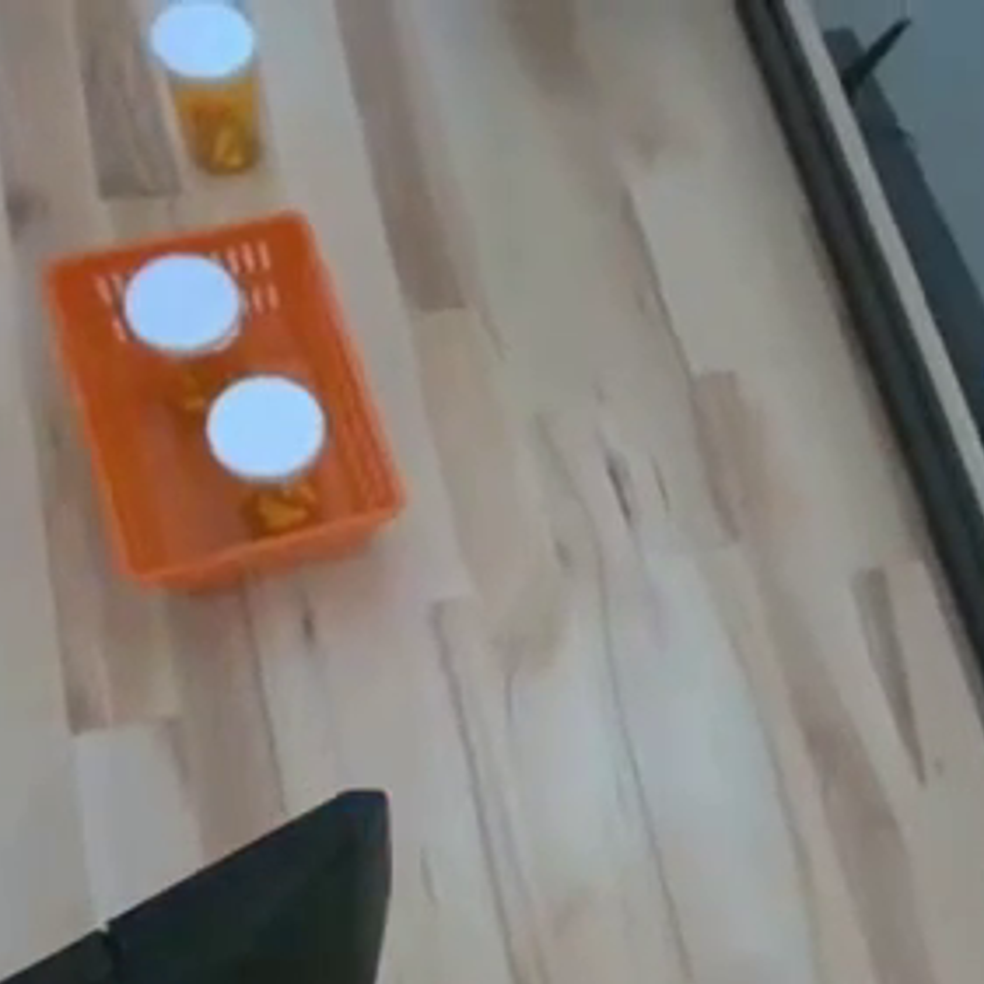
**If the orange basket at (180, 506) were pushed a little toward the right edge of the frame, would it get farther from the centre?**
No.

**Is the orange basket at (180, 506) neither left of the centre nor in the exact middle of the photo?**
No.

